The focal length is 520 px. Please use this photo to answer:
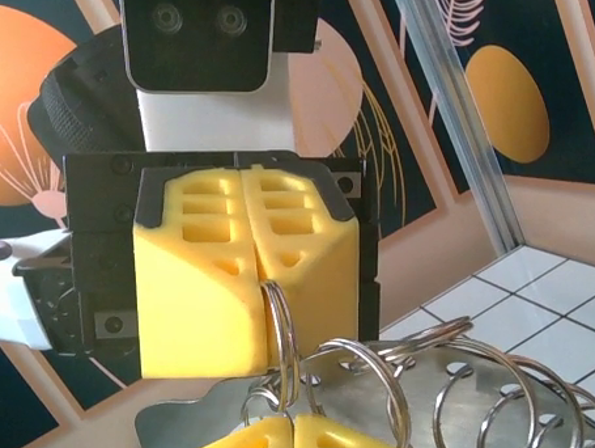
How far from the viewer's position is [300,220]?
4.82 inches

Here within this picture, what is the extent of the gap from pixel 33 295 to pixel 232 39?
188mm

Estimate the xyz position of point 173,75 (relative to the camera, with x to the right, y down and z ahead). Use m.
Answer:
(-0.039, -0.046, 0.162)

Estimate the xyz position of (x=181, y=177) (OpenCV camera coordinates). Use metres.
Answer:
(-0.031, -0.012, 0.140)

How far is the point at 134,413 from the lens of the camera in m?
0.798

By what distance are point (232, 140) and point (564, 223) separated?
0.713 meters

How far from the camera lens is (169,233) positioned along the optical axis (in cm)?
11.0

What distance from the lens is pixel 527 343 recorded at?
0.628m

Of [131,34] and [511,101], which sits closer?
[131,34]

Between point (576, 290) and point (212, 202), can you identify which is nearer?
point (212, 202)

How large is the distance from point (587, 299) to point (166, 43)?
2.145 ft

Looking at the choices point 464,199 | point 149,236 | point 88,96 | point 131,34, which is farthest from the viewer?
point 464,199

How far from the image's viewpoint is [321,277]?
0.103 meters

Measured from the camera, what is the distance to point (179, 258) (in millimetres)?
102

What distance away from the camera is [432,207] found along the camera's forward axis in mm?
872

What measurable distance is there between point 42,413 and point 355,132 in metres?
0.649

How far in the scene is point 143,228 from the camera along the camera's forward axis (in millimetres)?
110

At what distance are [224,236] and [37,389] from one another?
783mm

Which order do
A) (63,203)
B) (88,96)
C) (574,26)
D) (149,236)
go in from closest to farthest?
(149,236), (88,96), (574,26), (63,203)

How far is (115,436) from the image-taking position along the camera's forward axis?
2.613ft

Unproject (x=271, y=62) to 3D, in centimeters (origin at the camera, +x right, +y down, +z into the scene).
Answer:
(-0.9, -5.2, 16.9)

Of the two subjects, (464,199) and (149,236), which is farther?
(464,199)

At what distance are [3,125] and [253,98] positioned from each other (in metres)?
0.649
